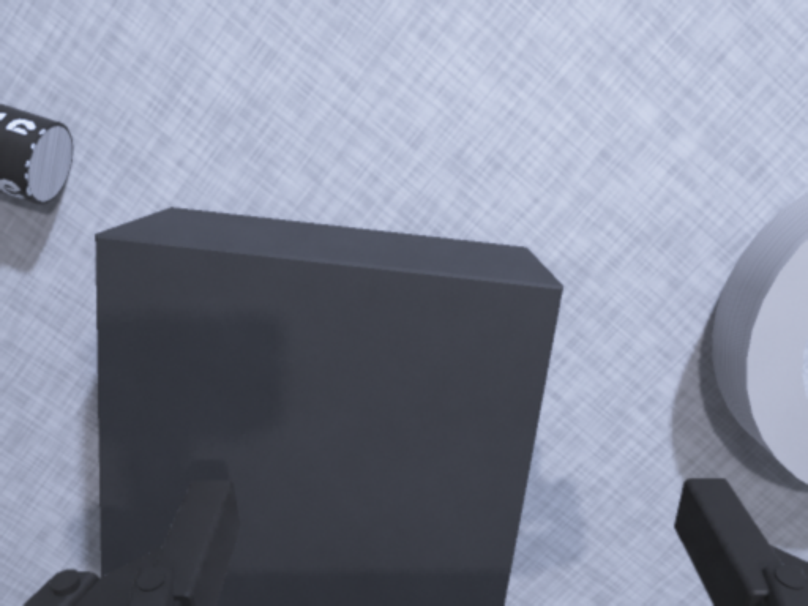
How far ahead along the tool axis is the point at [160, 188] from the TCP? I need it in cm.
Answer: 9.9 cm
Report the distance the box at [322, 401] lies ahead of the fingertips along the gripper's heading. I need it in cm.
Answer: 3.6 cm
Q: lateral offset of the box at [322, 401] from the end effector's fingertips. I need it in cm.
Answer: left: 3.3 cm
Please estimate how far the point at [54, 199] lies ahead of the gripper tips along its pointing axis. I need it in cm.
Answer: 9.9 cm
